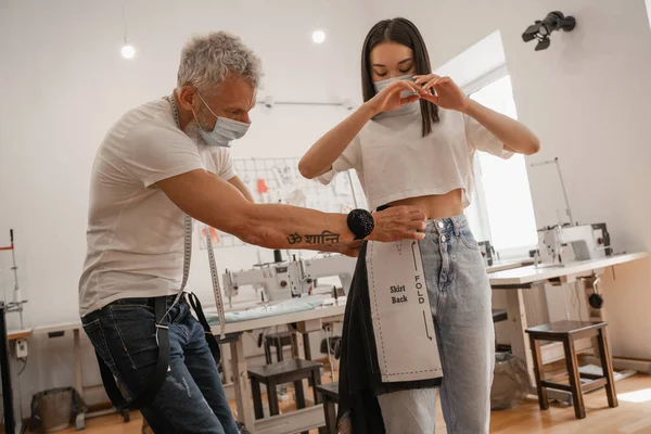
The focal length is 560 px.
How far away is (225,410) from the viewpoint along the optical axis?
1470mm

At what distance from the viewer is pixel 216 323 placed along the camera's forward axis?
2.63 metres

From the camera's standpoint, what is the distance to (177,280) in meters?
1.37

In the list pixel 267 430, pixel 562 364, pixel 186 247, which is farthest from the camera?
pixel 562 364

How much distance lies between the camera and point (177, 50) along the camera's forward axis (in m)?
5.90

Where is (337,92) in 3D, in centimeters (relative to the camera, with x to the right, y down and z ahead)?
(15, -147, 664)

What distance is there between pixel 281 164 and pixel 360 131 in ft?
15.0

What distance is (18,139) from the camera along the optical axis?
16.8 feet

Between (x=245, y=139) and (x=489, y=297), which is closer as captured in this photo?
(x=489, y=297)

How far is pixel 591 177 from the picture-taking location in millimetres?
4238

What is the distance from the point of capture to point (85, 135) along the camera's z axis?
5.35m

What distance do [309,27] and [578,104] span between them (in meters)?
3.45

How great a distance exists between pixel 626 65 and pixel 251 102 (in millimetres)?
3437

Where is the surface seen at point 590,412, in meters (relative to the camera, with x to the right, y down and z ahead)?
(1.52, 1.12, 3.21)

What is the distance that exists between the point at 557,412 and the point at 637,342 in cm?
118

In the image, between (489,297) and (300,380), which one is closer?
(489,297)

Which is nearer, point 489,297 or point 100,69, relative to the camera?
point 489,297

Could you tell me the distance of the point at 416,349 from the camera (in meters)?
1.40

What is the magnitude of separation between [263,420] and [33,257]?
10.8ft

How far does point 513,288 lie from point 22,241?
4175mm

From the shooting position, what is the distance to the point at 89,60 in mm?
5484

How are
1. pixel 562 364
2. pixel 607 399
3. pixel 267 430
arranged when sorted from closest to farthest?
pixel 267 430
pixel 607 399
pixel 562 364

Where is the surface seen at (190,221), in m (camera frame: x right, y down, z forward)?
(-0.33, 0.01, 1.39)
